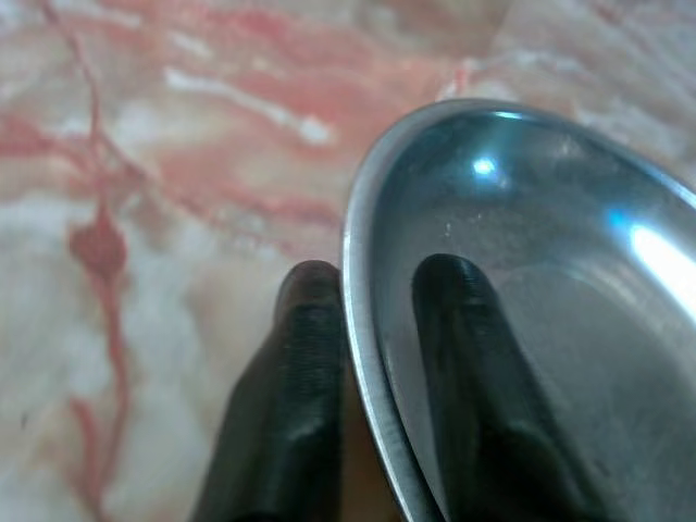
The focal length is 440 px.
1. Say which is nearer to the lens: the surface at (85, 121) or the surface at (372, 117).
The surface at (85, 121) is in front.
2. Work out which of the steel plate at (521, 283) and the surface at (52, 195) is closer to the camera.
That's the surface at (52, 195).
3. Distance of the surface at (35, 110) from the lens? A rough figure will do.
Roughly 15 cm from the viewpoint.
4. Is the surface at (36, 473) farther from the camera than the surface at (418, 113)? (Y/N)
N
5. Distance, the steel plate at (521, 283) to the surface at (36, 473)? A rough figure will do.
roughly 15 cm
